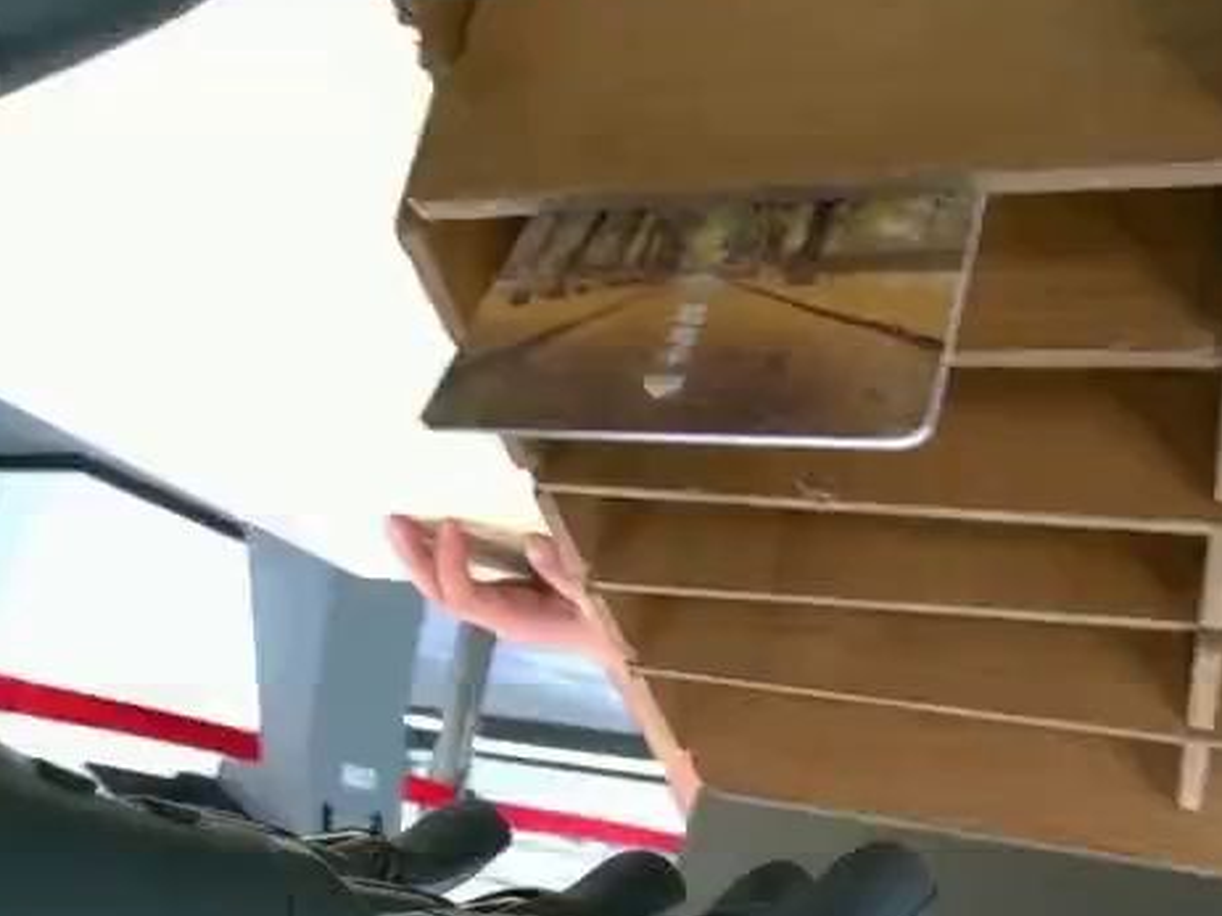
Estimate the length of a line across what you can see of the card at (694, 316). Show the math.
True span ~ 5.5 cm
Endpoints: (465, 316), (954, 316)
Span in pixels = 954 - 465 = 489 px
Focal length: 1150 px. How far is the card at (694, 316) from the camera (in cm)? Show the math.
Depth = focal length * true span / span in pixels = 1150 * 5.5 / 489 = 12.9 cm
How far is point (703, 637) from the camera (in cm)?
21.5
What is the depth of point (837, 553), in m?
0.19
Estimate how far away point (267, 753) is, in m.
1.49
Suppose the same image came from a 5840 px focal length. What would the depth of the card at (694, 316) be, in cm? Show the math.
Depth = focal length * true span / span in pixels = 5840 * 5.5 / 489 = 65.7 cm
